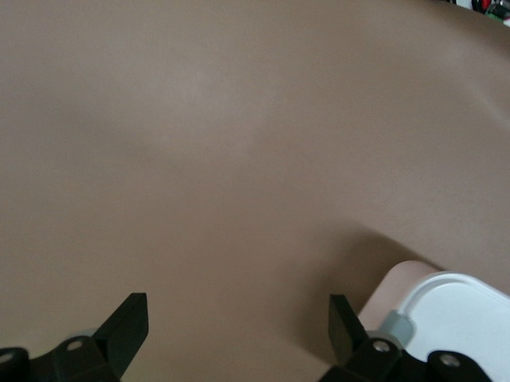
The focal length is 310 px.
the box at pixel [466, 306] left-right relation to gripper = right
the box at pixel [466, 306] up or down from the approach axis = down
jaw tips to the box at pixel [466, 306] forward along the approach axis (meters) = 0.219
